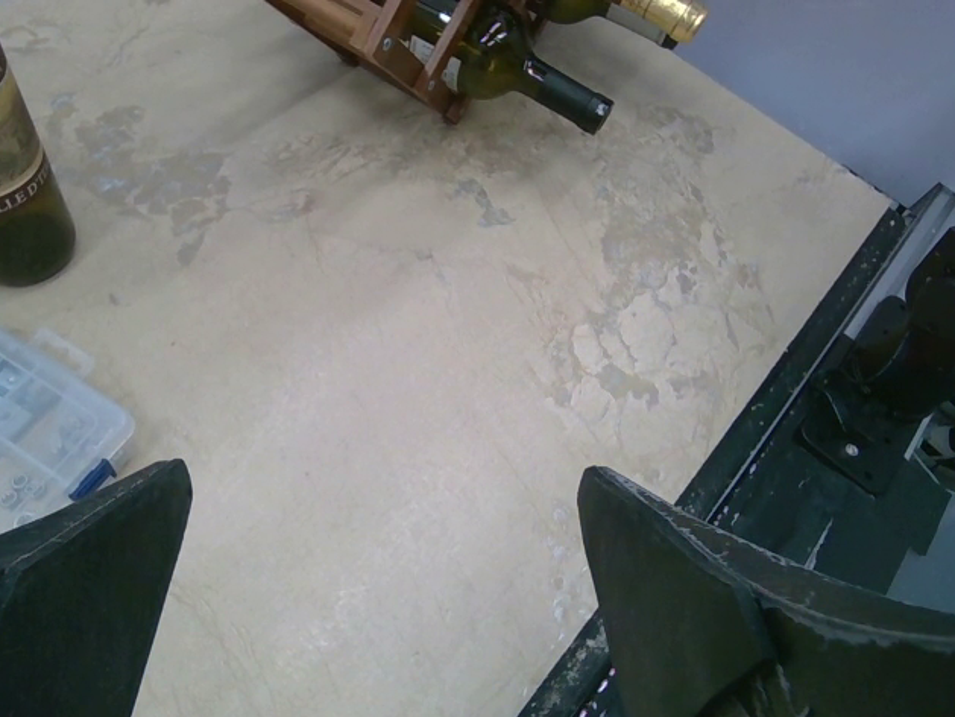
Would the gripper be moving toward the rack seen at (365, 31) if it shifted to the right? (Y/N)
Answer:
N.
After a forward step of 10 inches, would the gripper's fingertips sit beyond the rack seen at (365, 31)? (Y/N)
Answer:
N.
